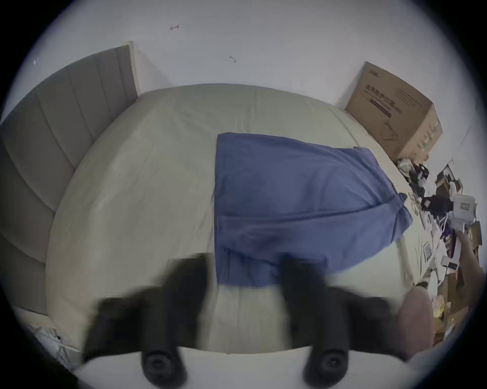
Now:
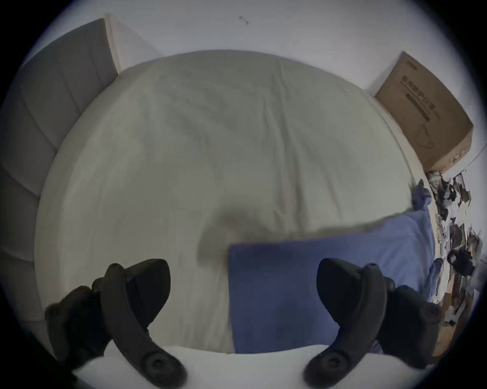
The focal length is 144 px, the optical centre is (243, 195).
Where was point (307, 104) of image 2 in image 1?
[268, 118]
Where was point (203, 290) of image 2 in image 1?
[204, 184]
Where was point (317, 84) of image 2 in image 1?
[282, 105]
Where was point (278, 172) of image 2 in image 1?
[242, 146]
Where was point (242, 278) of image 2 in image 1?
[222, 180]
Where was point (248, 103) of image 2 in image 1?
[231, 120]
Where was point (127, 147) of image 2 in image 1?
[167, 137]
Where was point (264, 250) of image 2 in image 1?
[233, 171]
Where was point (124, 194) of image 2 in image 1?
[167, 154]
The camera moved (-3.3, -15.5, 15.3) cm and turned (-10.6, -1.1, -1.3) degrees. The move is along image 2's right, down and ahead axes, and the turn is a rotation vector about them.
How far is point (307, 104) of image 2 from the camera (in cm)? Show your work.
Match in image 1: (268, 118)
Lens distortion: too large to triangulate
Depth: about 24.5 cm
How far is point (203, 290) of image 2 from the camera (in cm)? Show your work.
Match in image 1: (204, 184)
Lens distortion: too large to triangulate
Depth: about 10.6 cm
